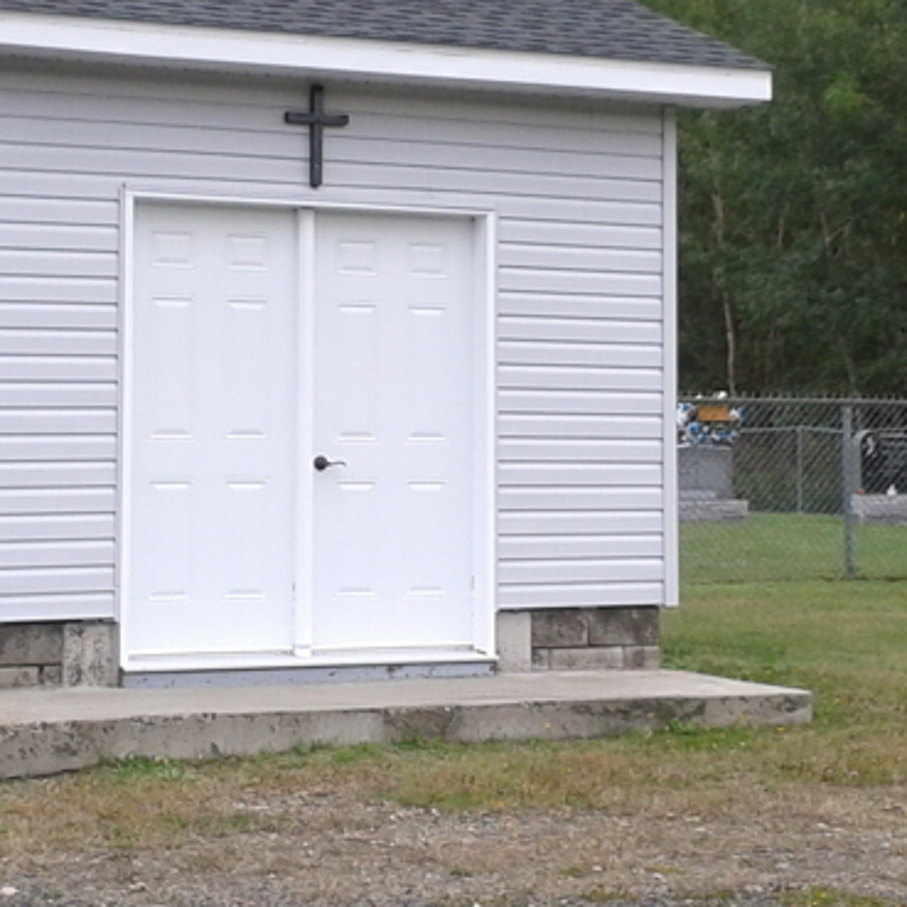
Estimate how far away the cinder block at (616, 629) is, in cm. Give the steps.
Edge pixels: (588, 626), (660, 626)
Real size: about 35.0 cm
Size in pixels = 660 - 588 = 72 px
Focal length: about 2230 px
Depth = focal length * real size / size in pixels = 2230 * 35.0 / 72 = 1084.0 cm
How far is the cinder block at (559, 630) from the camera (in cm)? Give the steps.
Edge pixels: (531, 632), (587, 632)
Real size: about 26.9 cm
Size in pixels = 587 - 531 = 56 px
Depth = focal length * real size / size in pixels = 2230 * 26.9 / 56 = 1071.2 cm
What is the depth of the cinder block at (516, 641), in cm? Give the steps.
Edge pixels: (514, 611), (514, 672)
Real size: about 29.2 cm
Size in pixels = 672 - 611 = 61 px
Depth = focal length * real size / size in pixels = 2230 * 29.2 / 61 = 1067.5 cm
